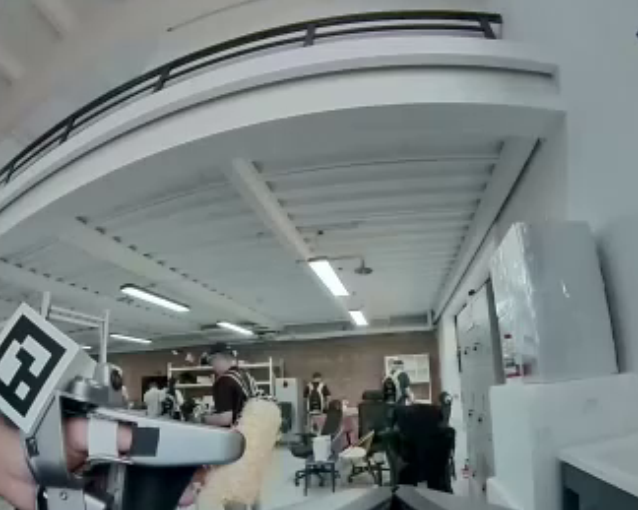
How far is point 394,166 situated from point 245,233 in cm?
164.4

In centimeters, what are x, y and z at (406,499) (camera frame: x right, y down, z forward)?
(2.6, 8.1, 7.5)

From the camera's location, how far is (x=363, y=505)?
7.6cm

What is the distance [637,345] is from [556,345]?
0.342m

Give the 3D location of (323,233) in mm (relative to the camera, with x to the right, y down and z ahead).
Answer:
(49, -227, 3245)

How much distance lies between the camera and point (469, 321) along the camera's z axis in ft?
5.867

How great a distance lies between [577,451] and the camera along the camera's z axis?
55.8cm

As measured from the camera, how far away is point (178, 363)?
15.621 ft

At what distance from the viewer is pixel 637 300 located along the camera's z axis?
0.723 m

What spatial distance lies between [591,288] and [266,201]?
229.3 cm

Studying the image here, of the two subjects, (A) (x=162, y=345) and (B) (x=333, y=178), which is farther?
(A) (x=162, y=345)

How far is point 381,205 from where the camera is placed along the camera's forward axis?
9.030 ft

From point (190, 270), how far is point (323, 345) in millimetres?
2123

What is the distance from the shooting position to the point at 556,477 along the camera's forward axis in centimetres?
59.0

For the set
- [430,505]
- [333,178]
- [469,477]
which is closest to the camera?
[430,505]

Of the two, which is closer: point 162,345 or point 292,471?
point 292,471

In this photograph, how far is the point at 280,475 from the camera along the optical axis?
3.131m

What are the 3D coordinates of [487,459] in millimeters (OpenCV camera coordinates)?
(948, 1168, 1267)

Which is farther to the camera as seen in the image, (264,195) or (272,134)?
(264,195)

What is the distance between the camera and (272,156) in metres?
1.910

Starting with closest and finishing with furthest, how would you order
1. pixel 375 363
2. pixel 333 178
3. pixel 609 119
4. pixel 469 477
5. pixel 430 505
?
pixel 430 505, pixel 609 119, pixel 469 477, pixel 333 178, pixel 375 363

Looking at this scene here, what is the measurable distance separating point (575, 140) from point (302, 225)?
241.6 cm

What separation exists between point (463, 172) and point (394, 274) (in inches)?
71.95
